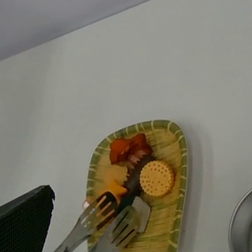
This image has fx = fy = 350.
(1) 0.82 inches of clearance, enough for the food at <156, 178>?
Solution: No.
